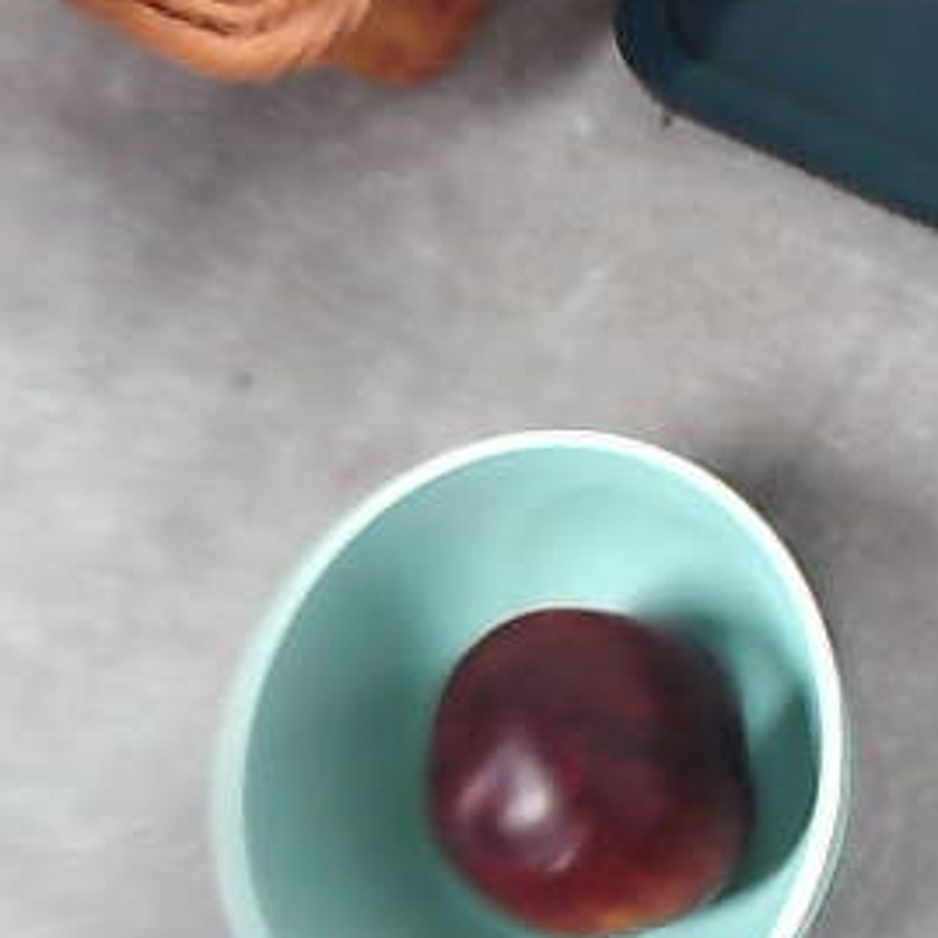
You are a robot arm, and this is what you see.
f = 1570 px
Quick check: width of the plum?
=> Around 2.3 in
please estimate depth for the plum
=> Around 10.5 in
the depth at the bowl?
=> Around 11.8 in
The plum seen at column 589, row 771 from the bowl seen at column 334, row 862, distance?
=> Around 2.5 in
